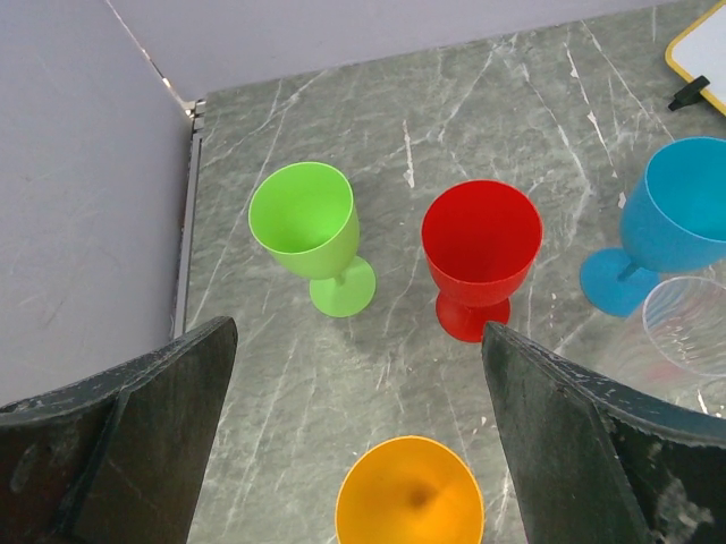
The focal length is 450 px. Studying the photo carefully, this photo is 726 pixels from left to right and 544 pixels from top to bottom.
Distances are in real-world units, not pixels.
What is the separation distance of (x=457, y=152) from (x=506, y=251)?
21.6cm

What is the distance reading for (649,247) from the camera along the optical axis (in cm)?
32.5

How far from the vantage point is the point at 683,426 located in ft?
0.223

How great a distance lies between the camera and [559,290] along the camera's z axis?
452 mm

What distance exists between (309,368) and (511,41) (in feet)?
1.652

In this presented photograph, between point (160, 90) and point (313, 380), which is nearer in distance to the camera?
point (313, 380)

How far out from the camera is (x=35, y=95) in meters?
0.387

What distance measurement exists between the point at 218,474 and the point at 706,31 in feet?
2.300

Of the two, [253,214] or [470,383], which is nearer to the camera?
[253,214]

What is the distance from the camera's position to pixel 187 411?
115 millimetres

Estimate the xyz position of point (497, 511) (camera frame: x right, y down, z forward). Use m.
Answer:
(0.118, 0.207, 0.385)

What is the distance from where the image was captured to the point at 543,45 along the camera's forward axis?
1.910 ft

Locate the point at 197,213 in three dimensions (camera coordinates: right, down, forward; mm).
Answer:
(-209, -78, 564)

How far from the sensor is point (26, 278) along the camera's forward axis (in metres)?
0.350

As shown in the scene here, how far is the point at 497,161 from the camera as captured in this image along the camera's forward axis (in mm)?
524

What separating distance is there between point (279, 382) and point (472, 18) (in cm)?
51.9
